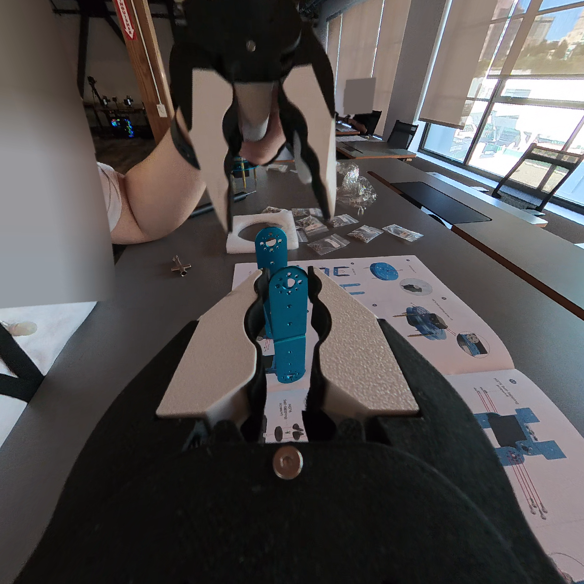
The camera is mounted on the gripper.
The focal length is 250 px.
Based on this photo, what's the distance between pixel column 135, row 354 and the open instruction booklet at column 395, row 284? Tell me briefly.

I'd say 32cm.

From pixel column 334, row 392, how far is the blue metal U-shaped bracket at column 288, row 319? Tell me briefly.

About 10cm.

For this image, is the small cross wrench at column 180, row 268 less than 10cm away from the camera?

No.

In terms of distance to the camera, which is greater: the blue metal U-shaped bracket at column 288, row 319 or the open instruction booklet at column 395, row 284? Tell me briefly.

The open instruction booklet is further away.

